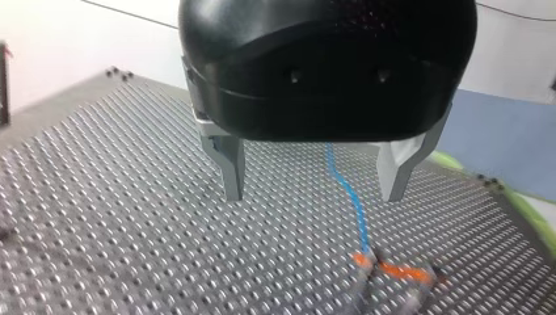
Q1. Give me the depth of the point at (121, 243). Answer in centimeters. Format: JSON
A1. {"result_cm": 38.1}

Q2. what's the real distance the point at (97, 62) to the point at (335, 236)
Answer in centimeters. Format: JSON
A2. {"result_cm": 109.3}

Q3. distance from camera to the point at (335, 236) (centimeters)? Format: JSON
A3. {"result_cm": 49.0}

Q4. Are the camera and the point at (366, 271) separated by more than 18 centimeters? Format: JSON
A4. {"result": true}

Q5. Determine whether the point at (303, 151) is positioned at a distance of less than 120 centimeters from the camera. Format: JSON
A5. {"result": true}

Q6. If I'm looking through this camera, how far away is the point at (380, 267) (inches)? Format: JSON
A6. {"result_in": 18.1}

